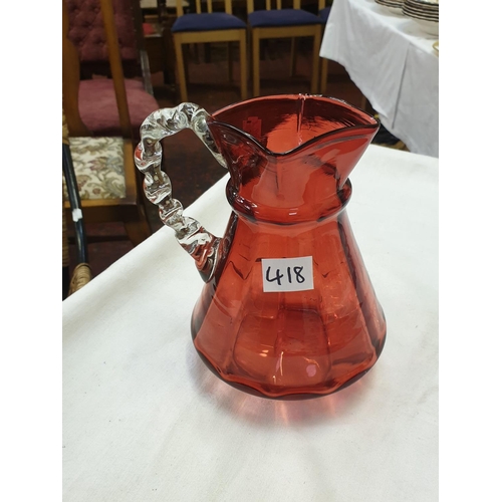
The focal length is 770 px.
**Question:** How long is the cranberry glass jug from one end to the other? Measure in cm. No need to be exact. Digits only.
**Answer:** 20

**Question:** How wide is the clear glass handle seen at 163,183, so I know how far to open the claw? Measure in cm. No need to be exact. Digits only.
**Answer:** 6

**Question:** The clear glass handle seen at 163,183, length end to end? Measure in cm. No need to be exact. Digits only.
**Answer:** 12

